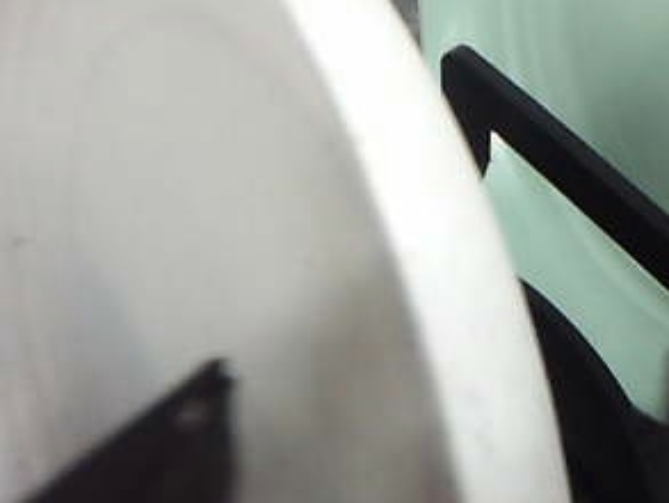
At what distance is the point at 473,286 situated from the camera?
0.282 ft

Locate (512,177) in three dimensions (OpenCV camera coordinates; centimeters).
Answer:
(4.7, -1.9, 26.9)

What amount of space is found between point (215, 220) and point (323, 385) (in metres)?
0.03

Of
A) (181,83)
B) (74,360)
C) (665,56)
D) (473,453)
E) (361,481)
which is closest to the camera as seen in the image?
(473,453)

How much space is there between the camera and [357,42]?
0.09m

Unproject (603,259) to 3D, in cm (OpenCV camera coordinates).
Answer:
(6.9, 0.2, 26.2)

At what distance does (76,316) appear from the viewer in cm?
21.9

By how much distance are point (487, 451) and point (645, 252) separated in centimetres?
14.0

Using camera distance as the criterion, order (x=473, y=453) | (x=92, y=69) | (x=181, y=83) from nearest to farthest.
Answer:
(x=473, y=453) → (x=181, y=83) → (x=92, y=69)

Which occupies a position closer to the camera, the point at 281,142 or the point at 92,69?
the point at 281,142

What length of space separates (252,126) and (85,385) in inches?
3.85

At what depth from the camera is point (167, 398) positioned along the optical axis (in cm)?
11.8

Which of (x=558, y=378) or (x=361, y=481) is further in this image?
(x=558, y=378)

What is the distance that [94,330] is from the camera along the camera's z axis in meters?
0.21

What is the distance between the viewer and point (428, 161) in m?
0.09

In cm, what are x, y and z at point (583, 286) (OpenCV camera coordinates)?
(6.3, 0.9, 26.2)

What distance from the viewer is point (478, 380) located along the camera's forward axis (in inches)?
3.32

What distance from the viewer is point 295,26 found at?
0.292 ft

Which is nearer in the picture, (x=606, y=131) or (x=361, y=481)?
(x=361, y=481)

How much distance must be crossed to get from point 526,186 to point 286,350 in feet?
0.46

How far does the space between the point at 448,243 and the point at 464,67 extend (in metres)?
0.16

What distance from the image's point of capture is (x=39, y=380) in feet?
0.77

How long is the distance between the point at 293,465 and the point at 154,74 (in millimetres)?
63
